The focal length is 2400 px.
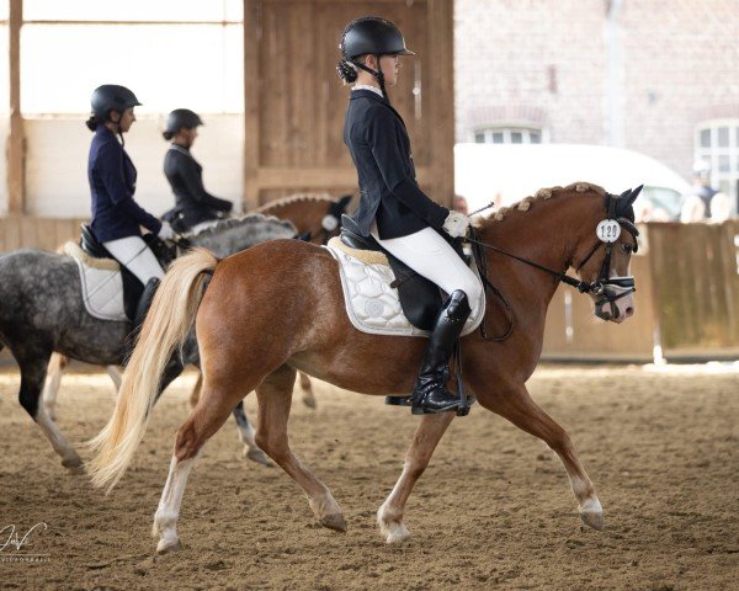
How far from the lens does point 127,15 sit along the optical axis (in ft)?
95.7

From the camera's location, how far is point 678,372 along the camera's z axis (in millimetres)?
26531

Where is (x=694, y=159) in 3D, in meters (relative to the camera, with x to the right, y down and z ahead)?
(6.79, -2.85, 50.25)

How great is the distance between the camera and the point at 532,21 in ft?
162

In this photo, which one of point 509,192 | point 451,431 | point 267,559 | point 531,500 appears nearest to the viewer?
point 267,559

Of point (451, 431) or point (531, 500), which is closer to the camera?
point (531, 500)

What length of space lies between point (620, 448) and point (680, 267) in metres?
12.6

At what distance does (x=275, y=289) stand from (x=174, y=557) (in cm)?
127

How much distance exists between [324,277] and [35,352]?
4.03 metres

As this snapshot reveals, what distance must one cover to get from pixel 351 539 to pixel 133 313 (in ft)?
13.5

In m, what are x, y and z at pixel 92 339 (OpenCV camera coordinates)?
(-1.68, 0.27, 14.58)

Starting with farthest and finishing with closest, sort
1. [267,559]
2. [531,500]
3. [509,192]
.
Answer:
[509,192] > [531,500] > [267,559]

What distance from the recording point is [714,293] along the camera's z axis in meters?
28.7

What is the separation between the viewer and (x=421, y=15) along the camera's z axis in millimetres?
29094

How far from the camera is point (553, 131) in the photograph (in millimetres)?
50406

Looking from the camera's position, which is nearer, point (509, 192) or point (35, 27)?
point (35, 27)

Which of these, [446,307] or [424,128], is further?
[424,128]

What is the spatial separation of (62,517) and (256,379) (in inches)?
72.0

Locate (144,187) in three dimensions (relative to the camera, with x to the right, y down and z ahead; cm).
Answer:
(-273, -131, 2912)

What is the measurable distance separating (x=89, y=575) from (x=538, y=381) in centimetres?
1577

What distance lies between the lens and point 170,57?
2922 cm

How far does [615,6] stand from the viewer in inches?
1946

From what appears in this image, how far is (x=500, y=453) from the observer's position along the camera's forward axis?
16.0m
